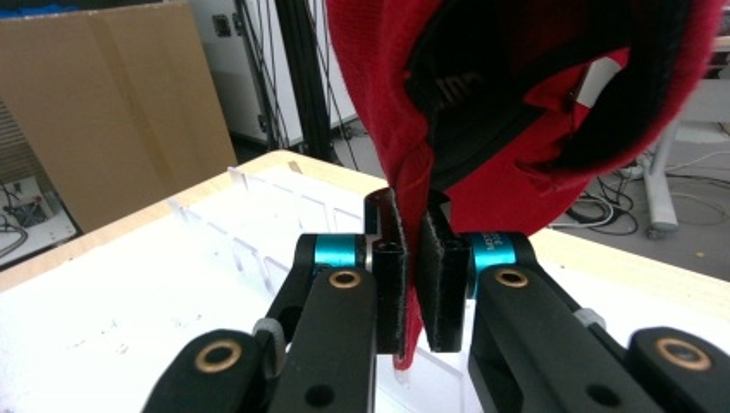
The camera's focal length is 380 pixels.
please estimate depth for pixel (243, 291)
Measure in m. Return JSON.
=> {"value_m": 0.314}
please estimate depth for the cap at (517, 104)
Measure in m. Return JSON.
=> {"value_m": 0.130}
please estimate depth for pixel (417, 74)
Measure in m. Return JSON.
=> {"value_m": 0.078}
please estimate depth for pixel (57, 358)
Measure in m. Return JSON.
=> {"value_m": 0.276}
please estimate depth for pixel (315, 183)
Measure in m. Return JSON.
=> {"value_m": 0.503}
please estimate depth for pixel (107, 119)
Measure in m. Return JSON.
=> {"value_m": 1.486}
